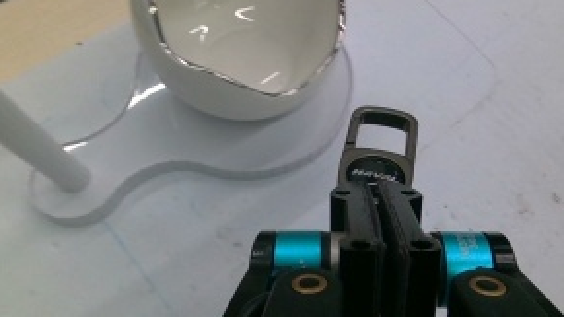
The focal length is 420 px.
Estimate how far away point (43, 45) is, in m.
0.347
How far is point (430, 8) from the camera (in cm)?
39.3
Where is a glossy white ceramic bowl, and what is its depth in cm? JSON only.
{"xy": [240, 22], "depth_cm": 32.1}
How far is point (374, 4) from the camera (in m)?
0.385
